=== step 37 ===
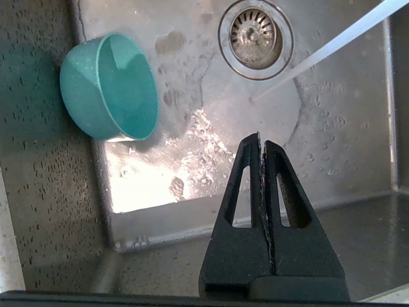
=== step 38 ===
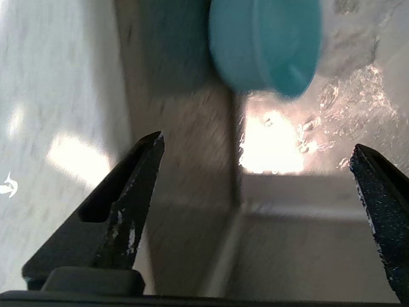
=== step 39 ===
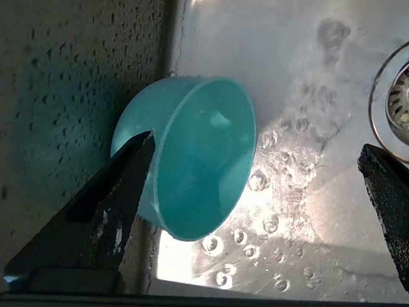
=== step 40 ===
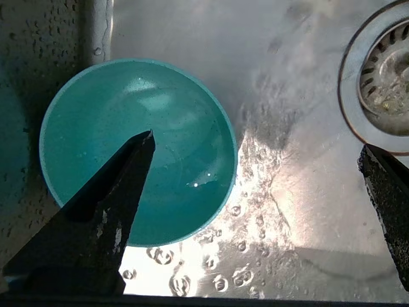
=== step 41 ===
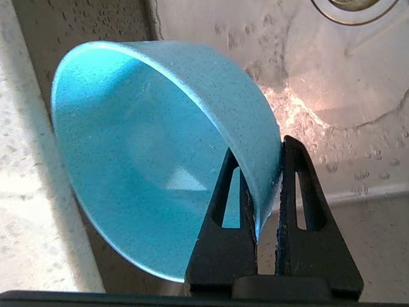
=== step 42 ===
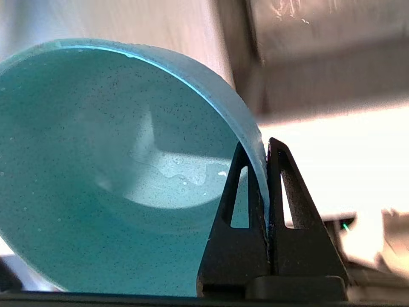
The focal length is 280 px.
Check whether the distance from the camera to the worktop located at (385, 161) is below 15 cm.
no

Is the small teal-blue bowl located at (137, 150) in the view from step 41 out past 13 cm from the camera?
yes

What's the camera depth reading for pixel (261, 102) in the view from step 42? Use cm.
24.1 cm

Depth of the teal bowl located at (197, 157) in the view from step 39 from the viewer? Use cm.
24.6 cm

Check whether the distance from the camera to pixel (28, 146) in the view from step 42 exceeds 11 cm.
yes

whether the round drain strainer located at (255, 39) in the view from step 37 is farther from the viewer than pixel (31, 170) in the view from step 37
yes

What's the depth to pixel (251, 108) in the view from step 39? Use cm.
21.7 cm

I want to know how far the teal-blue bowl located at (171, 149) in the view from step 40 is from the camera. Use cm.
21.1 cm

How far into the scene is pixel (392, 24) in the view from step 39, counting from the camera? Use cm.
21.8 cm

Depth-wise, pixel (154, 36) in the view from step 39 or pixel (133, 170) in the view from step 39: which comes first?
pixel (133, 170) in the view from step 39

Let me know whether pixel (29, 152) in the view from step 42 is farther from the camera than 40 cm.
no

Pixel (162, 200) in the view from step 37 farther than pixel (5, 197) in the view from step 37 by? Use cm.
17.0 cm

